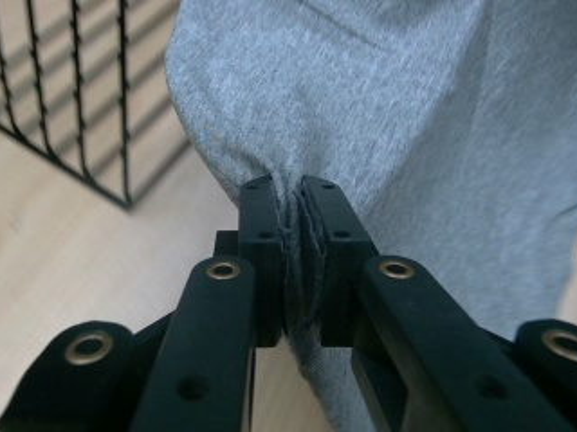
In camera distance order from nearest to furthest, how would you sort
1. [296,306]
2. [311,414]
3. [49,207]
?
[296,306] < [311,414] < [49,207]

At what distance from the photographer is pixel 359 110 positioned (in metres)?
0.14

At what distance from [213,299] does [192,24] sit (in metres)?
0.11

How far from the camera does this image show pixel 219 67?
133mm

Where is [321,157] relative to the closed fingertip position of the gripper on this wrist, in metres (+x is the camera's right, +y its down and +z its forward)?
(0.009, -0.021, 0.014)

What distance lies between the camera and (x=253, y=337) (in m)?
0.07

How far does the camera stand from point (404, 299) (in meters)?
0.07

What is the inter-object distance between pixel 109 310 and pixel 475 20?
20.2 centimetres

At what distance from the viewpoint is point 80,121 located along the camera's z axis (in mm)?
222

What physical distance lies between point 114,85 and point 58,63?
51mm

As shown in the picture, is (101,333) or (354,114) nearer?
(101,333)

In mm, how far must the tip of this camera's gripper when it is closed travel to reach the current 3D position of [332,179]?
22

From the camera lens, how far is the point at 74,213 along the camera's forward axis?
20.4cm

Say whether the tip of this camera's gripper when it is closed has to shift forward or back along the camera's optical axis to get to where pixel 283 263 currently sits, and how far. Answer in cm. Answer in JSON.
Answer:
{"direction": "back", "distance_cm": 1.9}

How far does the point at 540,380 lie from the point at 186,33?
138mm

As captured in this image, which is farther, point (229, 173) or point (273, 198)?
point (229, 173)

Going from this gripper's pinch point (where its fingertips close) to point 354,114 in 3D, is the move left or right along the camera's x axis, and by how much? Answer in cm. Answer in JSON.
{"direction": "right", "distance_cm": 2.1}

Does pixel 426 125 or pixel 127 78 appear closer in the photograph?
pixel 426 125

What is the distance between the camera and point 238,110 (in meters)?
0.12

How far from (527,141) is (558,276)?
0.07 metres

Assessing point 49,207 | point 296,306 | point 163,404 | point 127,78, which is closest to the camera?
point 163,404

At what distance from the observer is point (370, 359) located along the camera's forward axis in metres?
0.08

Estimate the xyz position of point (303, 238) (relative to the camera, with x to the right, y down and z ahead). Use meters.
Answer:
(0.004, 0.006, 0.101)

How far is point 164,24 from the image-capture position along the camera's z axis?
0.943 feet

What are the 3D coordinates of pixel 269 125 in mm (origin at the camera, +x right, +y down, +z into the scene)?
(-6, -28, 122)

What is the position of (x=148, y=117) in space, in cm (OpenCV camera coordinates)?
(-8.8, -6.2, 24.0)

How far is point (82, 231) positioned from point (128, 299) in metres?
0.05
